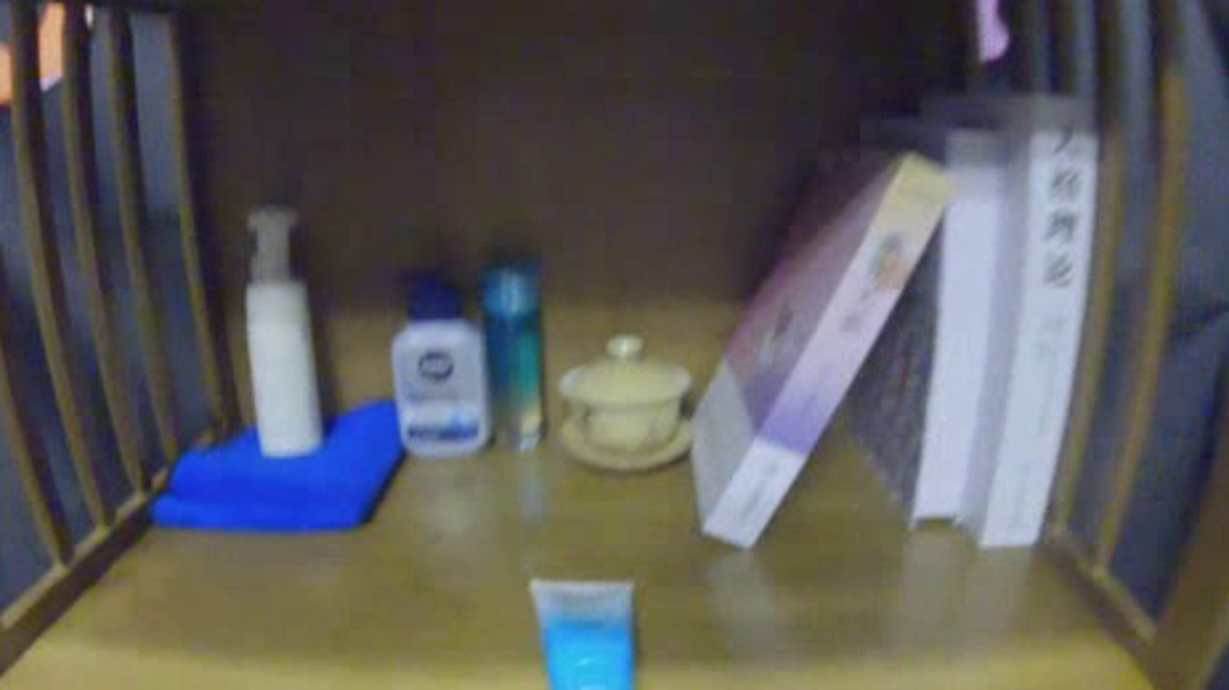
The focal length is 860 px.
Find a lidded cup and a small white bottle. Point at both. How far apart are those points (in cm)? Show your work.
Lidded cup: at (625, 402), depth ≈ 51.1 cm
Small white bottle: at (439, 375), depth ≈ 55.0 cm
Offset in the image plane ≈ 12.0 cm
Depth offset = 55.0 - 51.1 = 3.9 cm
Straight-line distance = √(offset in the image plane² + depth offset²) = √(12.0² + 3.9²) = 12.6 cm
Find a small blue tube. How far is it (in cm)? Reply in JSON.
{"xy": [587, 664], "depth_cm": 31.2}
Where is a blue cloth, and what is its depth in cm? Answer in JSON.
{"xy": [282, 481], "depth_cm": 48.6}
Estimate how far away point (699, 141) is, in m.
0.527
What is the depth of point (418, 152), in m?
0.535
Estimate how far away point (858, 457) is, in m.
0.547
